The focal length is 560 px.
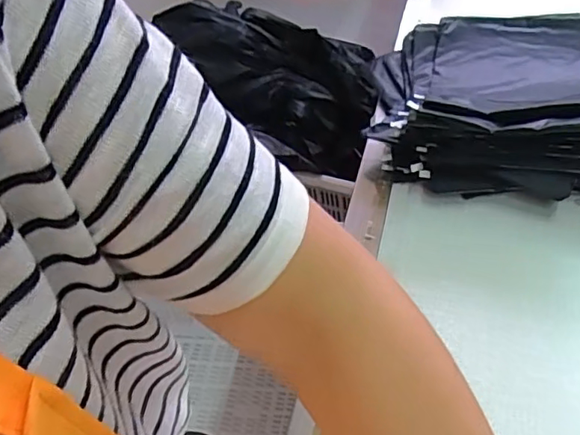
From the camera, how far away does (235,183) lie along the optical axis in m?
0.223

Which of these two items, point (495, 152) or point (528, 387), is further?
point (495, 152)

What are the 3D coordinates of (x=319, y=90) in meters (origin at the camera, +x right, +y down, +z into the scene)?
(0.088, -0.364, 1.638)

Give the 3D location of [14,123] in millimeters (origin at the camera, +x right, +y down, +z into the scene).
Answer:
(-82, -28, 178)

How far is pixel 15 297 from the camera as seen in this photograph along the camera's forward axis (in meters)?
0.190

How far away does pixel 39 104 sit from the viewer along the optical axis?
184 mm

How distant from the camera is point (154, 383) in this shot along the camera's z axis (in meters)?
0.305

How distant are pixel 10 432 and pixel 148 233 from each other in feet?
0.253

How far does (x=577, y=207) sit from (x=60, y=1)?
0.641 meters

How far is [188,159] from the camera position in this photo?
0.697 ft

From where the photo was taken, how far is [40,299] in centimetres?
19.6

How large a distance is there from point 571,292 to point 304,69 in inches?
51.96

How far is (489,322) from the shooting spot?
556 millimetres

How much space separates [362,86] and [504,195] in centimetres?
99.0

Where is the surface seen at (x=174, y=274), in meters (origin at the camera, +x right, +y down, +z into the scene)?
(-0.045, 0.023, 0.222)

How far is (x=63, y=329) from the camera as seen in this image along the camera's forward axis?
0.678 ft

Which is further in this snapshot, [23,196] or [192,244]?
[192,244]

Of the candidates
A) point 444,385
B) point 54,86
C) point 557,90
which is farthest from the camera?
point 557,90

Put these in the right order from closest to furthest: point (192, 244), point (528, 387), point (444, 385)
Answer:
point (192, 244) → point (444, 385) → point (528, 387)

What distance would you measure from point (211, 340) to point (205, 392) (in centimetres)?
6.6

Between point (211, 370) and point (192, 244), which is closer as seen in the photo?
point (192, 244)

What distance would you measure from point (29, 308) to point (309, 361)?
0.392 feet

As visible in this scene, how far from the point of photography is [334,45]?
5.609 ft
